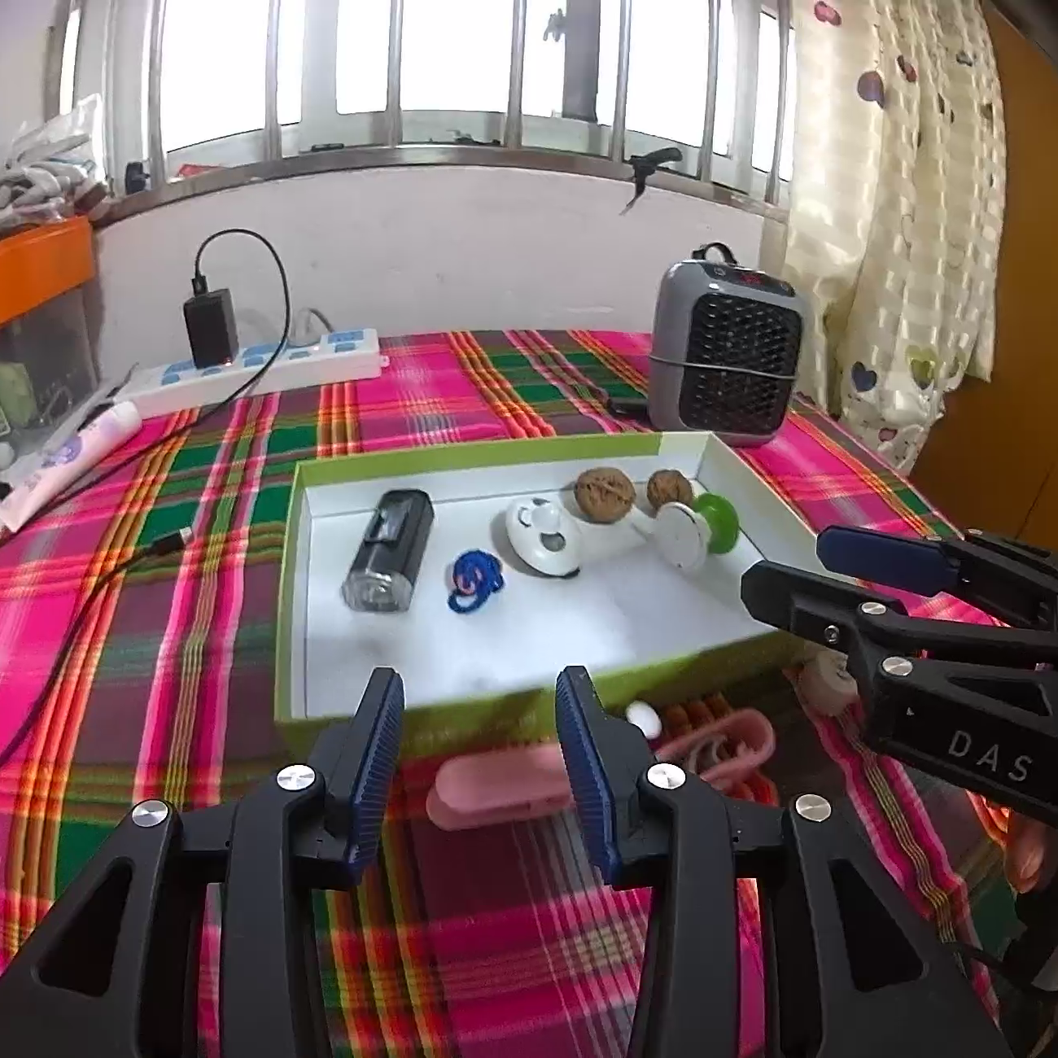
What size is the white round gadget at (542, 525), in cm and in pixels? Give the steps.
Physical span ≈ 3.6 cm
Endpoints: (539, 498), (548, 575)
Apparent span = sqrt((548 - 539)^2 + (575 - 498)^2) = 78 px
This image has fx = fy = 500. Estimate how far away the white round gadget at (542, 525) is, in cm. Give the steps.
Distance = focal length * physical span / apparent span = 500 * 3.6 / 78 = 23.1 cm
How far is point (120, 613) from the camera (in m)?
0.201
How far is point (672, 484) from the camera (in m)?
0.251
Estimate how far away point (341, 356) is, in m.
0.386
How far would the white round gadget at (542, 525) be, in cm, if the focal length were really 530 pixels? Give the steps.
Distance = focal length * physical span / apparent span = 530 * 3.6 / 78 = 24.5 cm
